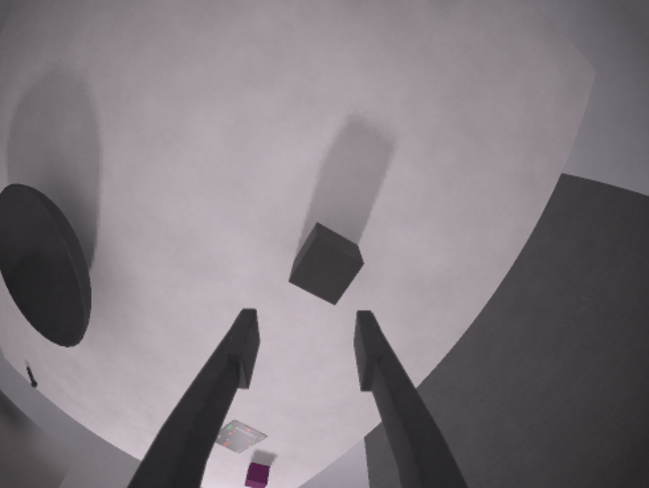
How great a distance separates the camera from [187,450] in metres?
0.06

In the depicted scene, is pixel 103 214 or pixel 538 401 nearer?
pixel 103 214

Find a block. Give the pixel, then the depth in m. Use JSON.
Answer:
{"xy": [326, 264], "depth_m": 0.191}

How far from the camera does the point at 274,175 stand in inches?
8.20

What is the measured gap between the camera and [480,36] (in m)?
0.17

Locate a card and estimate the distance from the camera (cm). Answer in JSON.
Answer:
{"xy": [239, 436], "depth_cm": 31.9}

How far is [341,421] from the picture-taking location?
302 millimetres

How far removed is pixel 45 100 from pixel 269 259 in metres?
0.32

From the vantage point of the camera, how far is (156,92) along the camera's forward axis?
18.2cm

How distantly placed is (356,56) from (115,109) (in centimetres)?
21.1

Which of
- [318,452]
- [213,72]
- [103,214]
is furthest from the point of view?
[318,452]

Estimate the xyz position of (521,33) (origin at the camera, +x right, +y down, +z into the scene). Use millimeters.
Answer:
(179, -190, 161)

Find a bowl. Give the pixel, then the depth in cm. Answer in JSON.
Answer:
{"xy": [43, 264], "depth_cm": 23.0}

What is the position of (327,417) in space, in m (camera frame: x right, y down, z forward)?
(0.005, 0.210, 0.299)

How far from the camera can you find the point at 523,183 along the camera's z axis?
20.7cm

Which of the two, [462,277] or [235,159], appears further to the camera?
[462,277]

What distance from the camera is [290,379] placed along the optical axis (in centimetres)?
27.7

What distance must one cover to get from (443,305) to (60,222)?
0.36m

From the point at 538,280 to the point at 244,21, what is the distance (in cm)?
64.6

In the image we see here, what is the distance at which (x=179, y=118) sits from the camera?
0.19 meters
